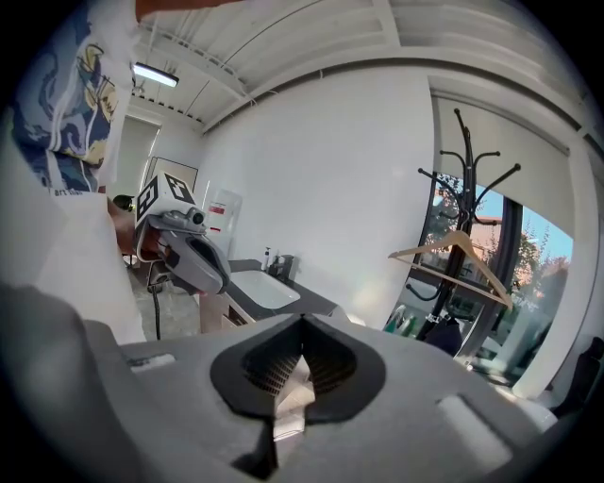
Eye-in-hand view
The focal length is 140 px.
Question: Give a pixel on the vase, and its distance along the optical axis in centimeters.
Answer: can't see any vase

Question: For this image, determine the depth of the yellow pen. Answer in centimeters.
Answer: no yellow pen in view

